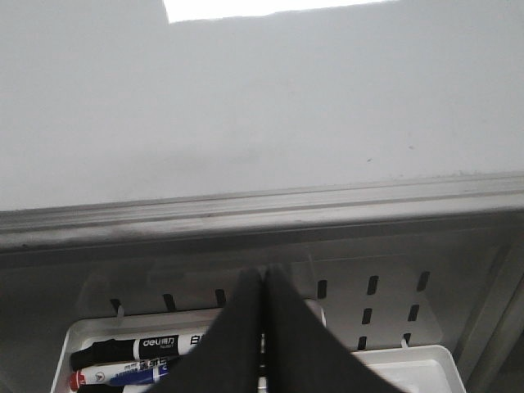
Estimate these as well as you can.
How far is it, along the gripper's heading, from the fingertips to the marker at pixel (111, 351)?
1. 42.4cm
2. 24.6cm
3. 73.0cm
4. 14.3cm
4.
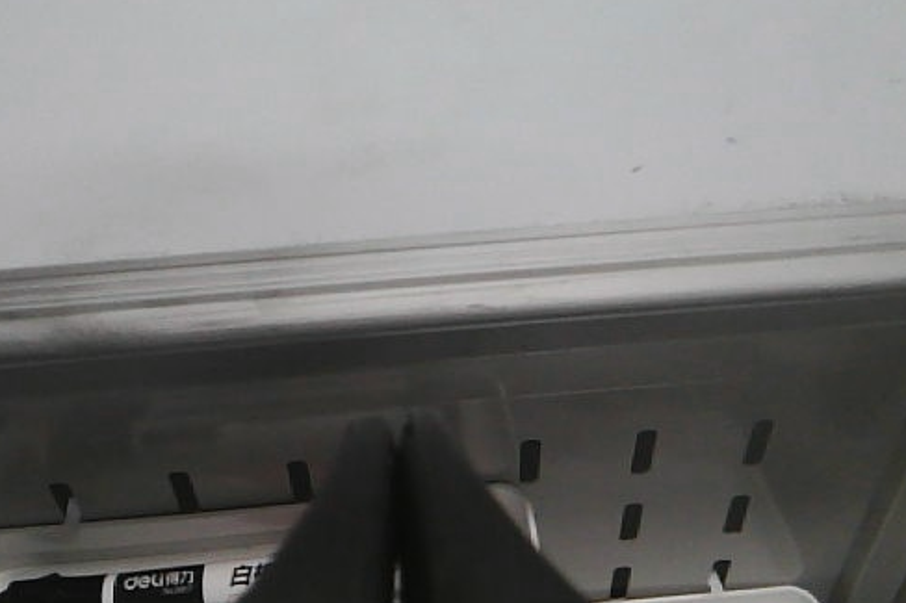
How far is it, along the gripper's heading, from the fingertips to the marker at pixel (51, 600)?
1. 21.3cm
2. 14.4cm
2.
